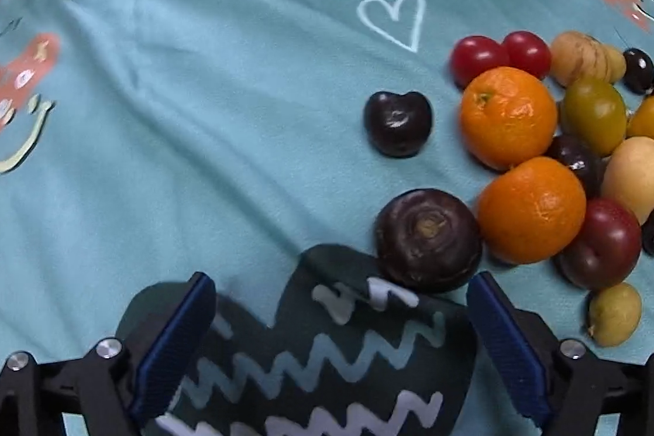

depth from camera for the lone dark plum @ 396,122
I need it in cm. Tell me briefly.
Around 15.1 cm.
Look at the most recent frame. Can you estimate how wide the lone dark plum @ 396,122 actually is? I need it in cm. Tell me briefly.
3.0 cm wide.
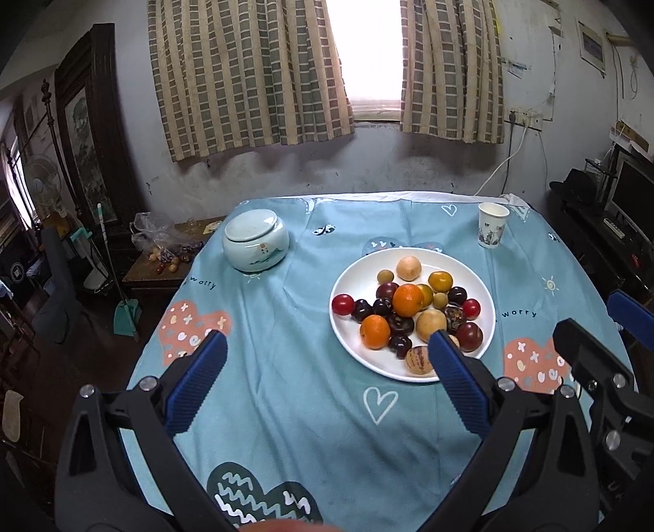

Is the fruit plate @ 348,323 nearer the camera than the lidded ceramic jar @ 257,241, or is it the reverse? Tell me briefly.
That would be the fruit plate.
